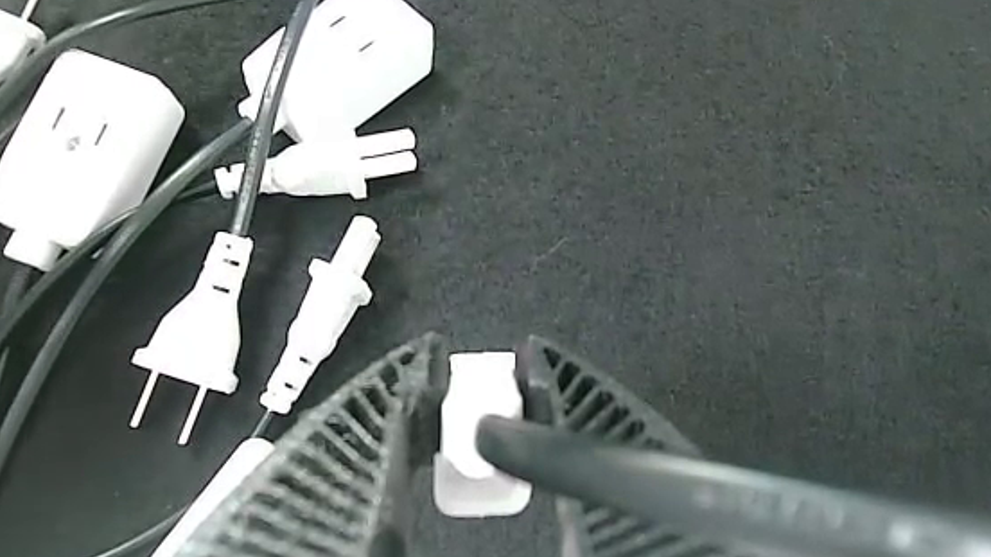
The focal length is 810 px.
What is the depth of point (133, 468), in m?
0.199
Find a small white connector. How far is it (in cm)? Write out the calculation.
Position in the image: (338, 291)
Endpoints: (295, 401), (364, 218)
Apparent size = sqrt((364 - 295)^2 + (401 - 218)^2) = 196 px
Real size ≈ 5.0 cm
Depth = focal length * real size / apparent size = 810 * 5.0 / 196 = 20.7 cm
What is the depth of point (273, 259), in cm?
22.0
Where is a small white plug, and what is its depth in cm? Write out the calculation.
Position in the image: (194, 345)
Endpoints: (166, 316), (234, 363)
Apparent size = sqrt((234 - 166)^2 + (363 - 316)^2) = 83 px
Real size ≈ 2.0 cm
Depth = focal length * real size / apparent size = 810 * 2.0 / 83 = 19.5 cm
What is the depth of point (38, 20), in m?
0.239
